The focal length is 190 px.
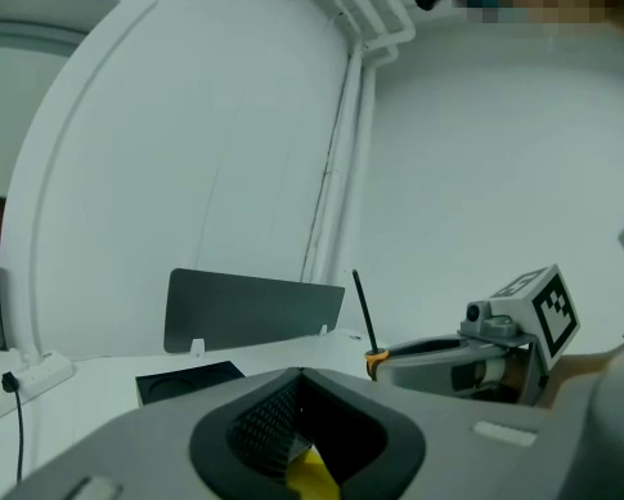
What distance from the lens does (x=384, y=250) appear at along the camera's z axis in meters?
1.049

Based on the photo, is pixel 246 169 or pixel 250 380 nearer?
pixel 250 380

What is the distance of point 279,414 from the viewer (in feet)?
0.217

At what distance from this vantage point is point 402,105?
1148 mm

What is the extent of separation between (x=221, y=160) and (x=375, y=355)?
0.683 meters

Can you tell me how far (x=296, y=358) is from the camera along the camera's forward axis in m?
0.601

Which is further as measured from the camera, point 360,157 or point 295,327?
point 360,157

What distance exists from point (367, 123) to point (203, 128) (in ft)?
3.430

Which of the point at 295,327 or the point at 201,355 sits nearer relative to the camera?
the point at 201,355

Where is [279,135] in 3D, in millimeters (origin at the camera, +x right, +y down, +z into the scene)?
(-128, -479, 757)

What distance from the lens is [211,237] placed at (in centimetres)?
58.4

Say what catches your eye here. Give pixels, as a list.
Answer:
- screwdriver (366, 316)

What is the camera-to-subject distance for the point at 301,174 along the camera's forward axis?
2.847 feet

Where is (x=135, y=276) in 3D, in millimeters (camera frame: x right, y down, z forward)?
(-480, 60, 410)

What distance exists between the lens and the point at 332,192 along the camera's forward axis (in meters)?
0.923

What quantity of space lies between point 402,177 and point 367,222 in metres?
0.335

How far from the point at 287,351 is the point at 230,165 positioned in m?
0.685

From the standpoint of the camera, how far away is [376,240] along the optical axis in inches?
42.62
